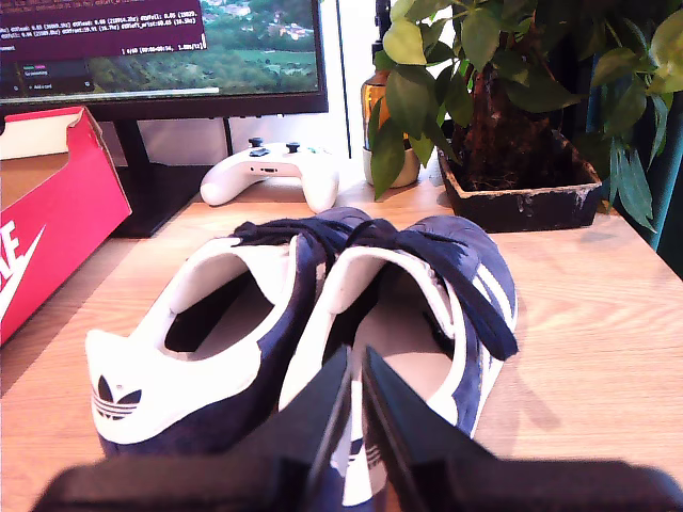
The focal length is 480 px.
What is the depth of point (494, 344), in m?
0.22
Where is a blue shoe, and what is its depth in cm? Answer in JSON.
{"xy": [184, 386], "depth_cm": 20.2}
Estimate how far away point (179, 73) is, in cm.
43.0
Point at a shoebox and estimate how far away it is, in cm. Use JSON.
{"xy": [62, 197], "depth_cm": 40.9}
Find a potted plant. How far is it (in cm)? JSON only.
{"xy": [489, 90], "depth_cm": 44.2}
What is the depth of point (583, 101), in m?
0.45
